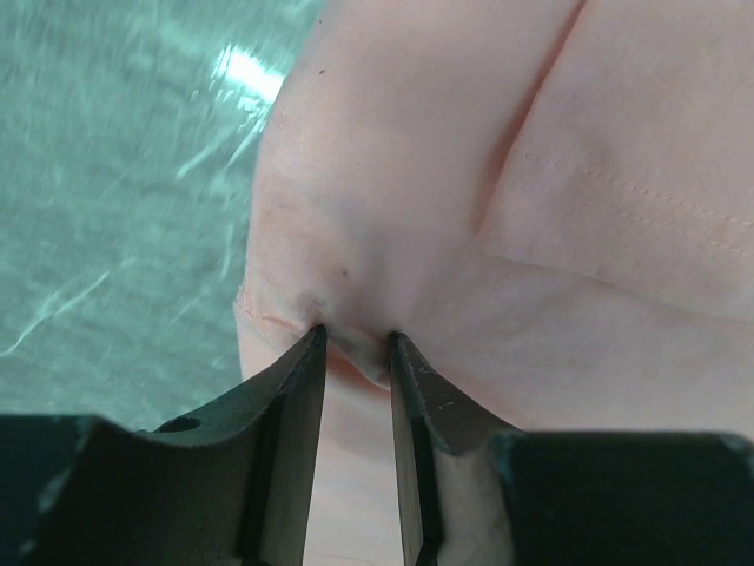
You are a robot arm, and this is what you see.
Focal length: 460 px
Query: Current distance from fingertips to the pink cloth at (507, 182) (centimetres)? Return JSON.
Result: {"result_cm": 6.7}
